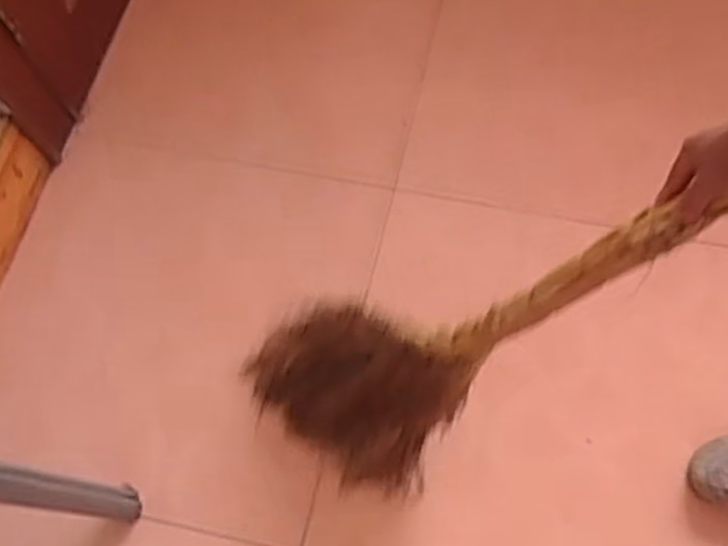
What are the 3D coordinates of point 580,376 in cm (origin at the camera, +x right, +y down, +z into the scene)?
(31.6, 15.2, 114.9)

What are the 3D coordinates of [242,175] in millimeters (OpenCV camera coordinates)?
(-207, -167, 1378)

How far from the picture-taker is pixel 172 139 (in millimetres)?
1412

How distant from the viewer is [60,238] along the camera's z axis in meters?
1.365

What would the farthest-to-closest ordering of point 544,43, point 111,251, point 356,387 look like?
point 544,43
point 111,251
point 356,387

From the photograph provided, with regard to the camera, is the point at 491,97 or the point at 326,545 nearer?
the point at 326,545

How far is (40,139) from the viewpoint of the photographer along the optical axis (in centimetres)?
133.8

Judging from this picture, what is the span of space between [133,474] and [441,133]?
0.841 m

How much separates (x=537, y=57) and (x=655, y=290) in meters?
0.603

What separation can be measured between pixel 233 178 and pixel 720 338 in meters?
0.827

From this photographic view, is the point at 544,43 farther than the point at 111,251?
Yes

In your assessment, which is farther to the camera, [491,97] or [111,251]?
[491,97]

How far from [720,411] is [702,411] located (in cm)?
2.8

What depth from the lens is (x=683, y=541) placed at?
109.2 cm

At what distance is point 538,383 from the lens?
1.145 m

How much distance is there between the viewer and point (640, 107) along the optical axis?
1581 millimetres

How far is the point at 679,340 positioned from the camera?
3.817 ft

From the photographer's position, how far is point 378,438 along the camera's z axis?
3.642 feet

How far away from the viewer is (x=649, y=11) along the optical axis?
1545 mm

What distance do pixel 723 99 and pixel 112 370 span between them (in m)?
1.249

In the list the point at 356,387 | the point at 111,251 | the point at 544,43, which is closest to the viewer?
the point at 356,387

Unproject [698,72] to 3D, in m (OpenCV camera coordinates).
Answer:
(0.669, -0.401, 1.562)

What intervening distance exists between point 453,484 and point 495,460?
7.0cm
